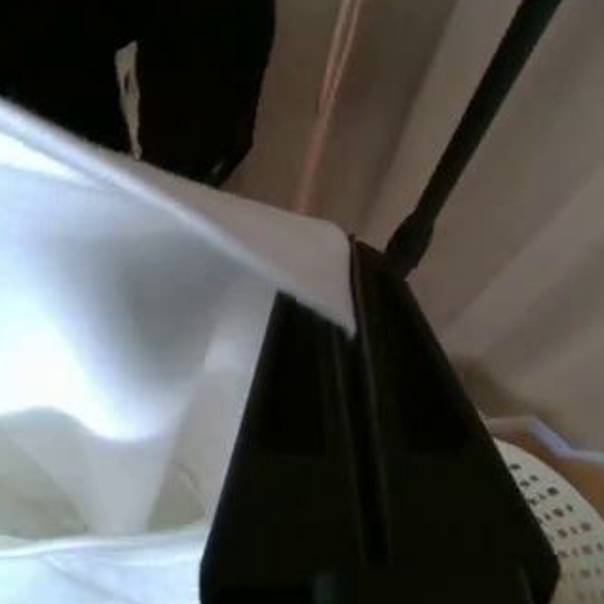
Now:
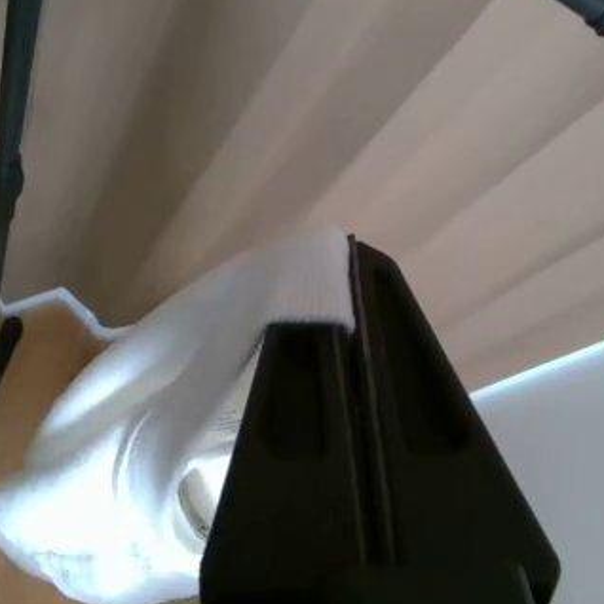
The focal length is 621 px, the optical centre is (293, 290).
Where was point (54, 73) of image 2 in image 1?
[406, 145]
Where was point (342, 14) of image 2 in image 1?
out of view
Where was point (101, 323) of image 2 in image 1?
hidden
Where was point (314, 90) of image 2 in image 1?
out of view
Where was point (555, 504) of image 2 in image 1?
out of view
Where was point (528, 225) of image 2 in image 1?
out of view
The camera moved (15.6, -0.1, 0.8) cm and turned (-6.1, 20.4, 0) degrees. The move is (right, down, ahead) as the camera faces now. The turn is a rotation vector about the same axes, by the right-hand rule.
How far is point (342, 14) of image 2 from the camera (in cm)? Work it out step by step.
Same point in image 1: out of view, so can't triangulate
Depth ≈ 64.4 cm
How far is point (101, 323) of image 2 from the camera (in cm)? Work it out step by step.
Same point in image 1: hidden, so can't triangulate
Depth ≈ 136.5 cm
